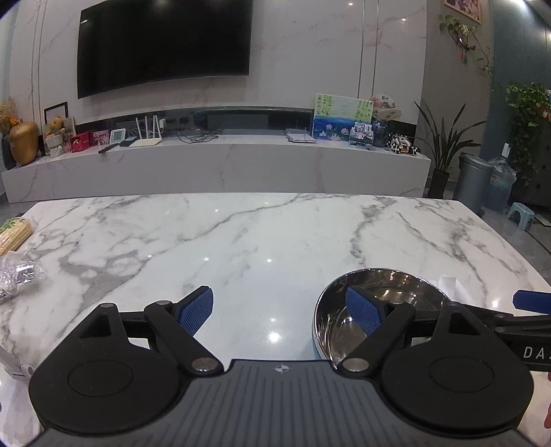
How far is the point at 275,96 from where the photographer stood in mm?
1462

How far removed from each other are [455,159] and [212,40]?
193.6cm

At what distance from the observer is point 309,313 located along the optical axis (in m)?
0.268

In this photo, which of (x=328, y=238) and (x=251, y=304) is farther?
(x=328, y=238)

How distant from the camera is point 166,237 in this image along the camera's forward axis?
1.226 ft

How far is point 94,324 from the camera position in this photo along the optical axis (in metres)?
0.072

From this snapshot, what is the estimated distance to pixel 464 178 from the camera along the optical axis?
4.792ft

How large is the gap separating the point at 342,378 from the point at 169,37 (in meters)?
1.729

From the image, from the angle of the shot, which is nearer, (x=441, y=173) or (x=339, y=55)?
(x=339, y=55)

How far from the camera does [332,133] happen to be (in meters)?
1.566

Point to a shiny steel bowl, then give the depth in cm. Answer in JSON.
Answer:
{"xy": [402, 289], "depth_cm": 20.1}

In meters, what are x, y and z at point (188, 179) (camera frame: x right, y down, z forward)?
(-0.539, -0.291, 1.420)

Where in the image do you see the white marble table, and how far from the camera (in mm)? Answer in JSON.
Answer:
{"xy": [241, 240], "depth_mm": 380}

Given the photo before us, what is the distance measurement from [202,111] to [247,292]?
1.548m

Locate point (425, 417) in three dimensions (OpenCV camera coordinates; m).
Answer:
(0.030, 0.039, 0.036)

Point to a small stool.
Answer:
(523, 213)

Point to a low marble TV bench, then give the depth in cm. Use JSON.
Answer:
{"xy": [213, 162], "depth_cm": 138.9}

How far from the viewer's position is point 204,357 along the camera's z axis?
63 millimetres

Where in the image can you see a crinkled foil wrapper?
(21, 274)

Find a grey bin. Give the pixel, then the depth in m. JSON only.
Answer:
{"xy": [474, 178], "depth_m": 1.392}

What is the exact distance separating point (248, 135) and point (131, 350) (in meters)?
1.603

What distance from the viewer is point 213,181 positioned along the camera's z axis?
1.443 metres

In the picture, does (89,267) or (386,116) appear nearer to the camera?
(89,267)
